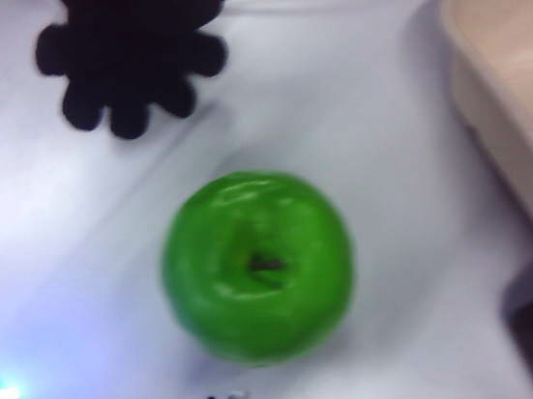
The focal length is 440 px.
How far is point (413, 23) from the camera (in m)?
0.247
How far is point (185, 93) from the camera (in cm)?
23.1
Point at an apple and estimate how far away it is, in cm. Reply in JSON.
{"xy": [257, 266], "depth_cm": 16.6}
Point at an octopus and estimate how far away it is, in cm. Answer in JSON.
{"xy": [130, 63], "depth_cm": 21.4}
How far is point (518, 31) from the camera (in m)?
0.231
